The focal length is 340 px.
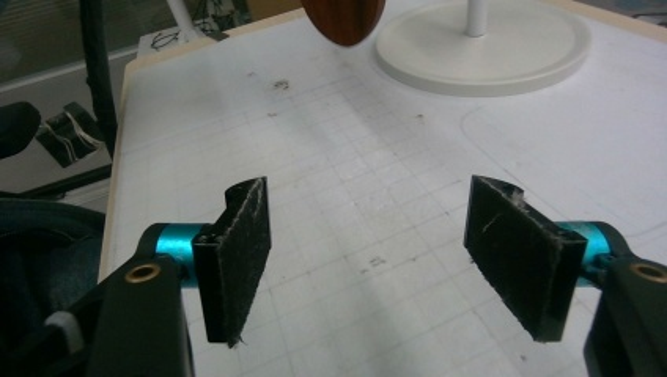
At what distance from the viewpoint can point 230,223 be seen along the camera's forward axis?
0.255 ft

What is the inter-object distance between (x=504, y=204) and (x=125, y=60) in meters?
2.82

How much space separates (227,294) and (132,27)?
2977mm

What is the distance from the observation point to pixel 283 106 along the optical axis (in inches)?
13.25

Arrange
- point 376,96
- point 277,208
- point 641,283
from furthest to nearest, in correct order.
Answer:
point 376,96 → point 277,208 → point 641,283

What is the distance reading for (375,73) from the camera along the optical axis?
355mm

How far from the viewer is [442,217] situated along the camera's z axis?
21.6 cm

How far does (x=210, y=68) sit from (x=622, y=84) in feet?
1.40

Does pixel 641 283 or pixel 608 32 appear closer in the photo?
pixel 641 283

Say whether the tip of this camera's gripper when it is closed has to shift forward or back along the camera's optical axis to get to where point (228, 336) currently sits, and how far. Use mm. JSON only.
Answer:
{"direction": "back", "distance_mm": 40}

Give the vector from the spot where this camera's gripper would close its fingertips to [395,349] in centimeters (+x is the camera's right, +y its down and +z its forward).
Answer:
(2.1, 7.2, 5.4)

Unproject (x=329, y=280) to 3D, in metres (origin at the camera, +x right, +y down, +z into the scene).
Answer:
(-0.002, 0.053, 0.197)

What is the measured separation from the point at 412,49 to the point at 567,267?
13.10 inches

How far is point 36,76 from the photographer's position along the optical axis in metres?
2.31

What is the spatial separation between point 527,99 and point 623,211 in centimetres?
12.4

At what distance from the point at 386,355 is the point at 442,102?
0.22 metres

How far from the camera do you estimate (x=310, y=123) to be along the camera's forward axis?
1.012 feet

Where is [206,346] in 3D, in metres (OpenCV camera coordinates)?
(-0.067, 0.084, 0.181)

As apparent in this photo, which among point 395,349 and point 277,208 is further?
point 277,208

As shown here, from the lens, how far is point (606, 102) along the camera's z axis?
26.9cm

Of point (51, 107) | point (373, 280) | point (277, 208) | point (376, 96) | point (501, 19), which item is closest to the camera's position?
point (373, 280)

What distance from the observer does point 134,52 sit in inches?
93.46

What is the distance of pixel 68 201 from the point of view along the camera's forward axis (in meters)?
1.30

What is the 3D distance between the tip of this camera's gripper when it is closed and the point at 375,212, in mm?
116

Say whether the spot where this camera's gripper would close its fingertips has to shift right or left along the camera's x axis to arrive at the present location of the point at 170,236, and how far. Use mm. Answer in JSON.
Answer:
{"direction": "left", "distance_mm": 46}

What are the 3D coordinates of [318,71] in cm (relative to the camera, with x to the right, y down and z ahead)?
(-1.7, -12.8, 37.6)

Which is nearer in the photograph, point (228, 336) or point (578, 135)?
point (228, 336)
